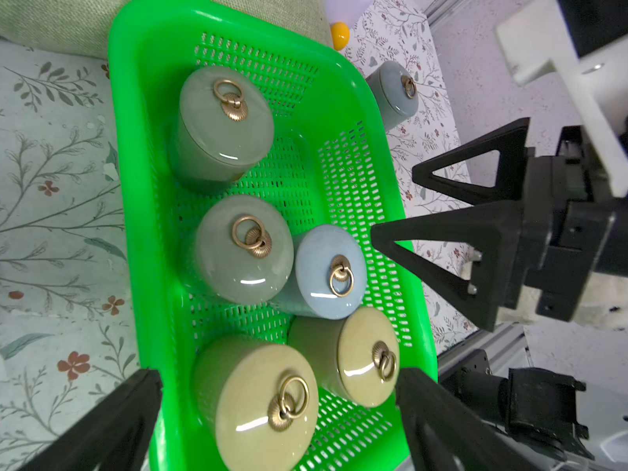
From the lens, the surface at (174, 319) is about 22.2 cm away.
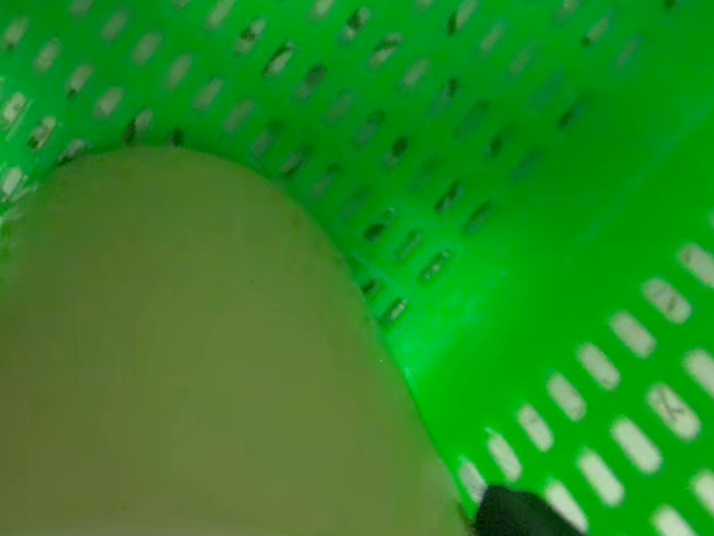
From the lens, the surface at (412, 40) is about 13.4 cm away.
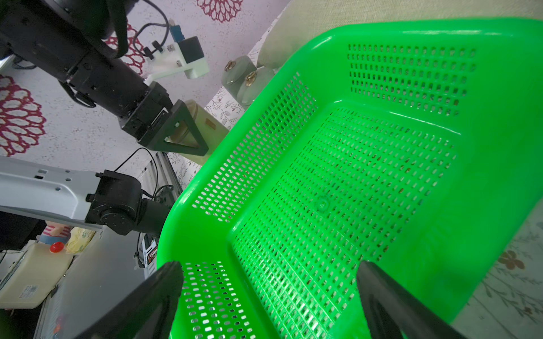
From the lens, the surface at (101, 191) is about 31.7 cm away.
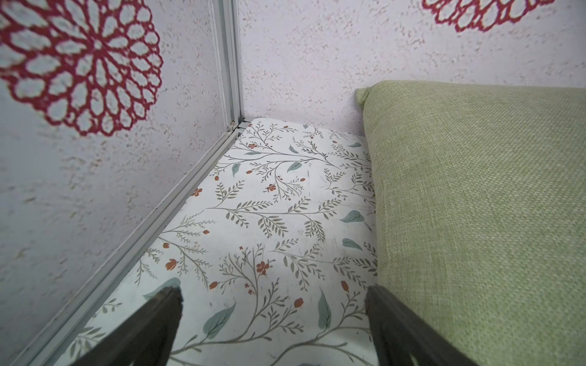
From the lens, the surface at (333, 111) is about 41.9 cm away.
